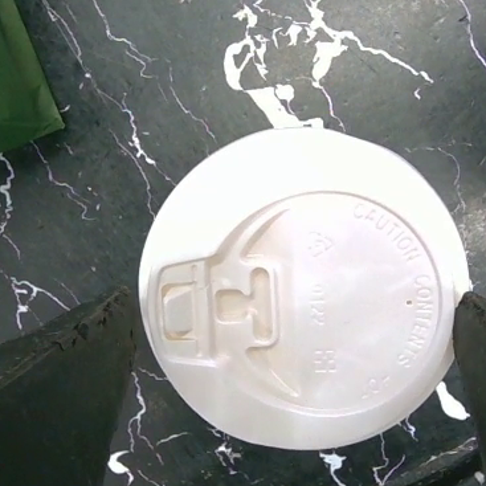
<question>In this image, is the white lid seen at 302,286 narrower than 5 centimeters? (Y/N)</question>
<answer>N</answer>
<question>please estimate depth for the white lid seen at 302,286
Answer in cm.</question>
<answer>14.4 centimeters</answer>
